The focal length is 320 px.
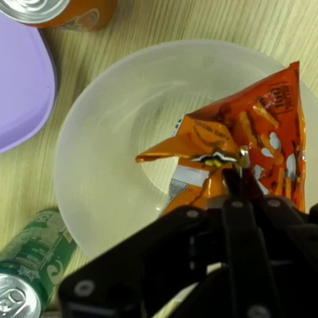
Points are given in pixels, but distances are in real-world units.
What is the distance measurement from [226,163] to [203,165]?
0.012 meters

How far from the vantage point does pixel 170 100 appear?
29.4cm

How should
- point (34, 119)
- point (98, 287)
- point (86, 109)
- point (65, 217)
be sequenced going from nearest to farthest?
point (98, 287)
point (86, 109)
point (65, 217)
point (34, 119)

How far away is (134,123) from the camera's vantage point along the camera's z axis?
30.1cm

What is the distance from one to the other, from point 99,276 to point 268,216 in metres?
0.062

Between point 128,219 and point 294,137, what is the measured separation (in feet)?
0.608

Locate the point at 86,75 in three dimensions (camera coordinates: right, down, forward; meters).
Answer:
(-0.065, -0.075, 0.294)

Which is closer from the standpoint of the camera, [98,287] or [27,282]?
[98,287]

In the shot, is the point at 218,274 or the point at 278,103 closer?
the point at 218,274

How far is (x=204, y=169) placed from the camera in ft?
0.528

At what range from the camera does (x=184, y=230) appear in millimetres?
111

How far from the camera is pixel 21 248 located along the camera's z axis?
272 millimetres

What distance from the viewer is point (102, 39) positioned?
0.282 metres

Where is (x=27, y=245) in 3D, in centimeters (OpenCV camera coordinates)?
(-10.9, 7.2, 27.6)

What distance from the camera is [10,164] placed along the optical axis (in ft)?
1.084

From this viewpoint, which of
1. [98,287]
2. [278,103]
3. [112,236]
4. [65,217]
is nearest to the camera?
[98,287]

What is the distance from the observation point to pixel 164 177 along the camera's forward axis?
31.9 cm

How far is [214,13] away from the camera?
0.875ft

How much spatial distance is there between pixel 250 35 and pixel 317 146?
11.3cm

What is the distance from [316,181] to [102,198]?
172mm

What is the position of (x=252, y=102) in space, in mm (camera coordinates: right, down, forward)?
(49, -30, 166)

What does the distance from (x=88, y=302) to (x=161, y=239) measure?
1.25 inches

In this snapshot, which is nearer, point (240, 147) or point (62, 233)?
point (240, 147)
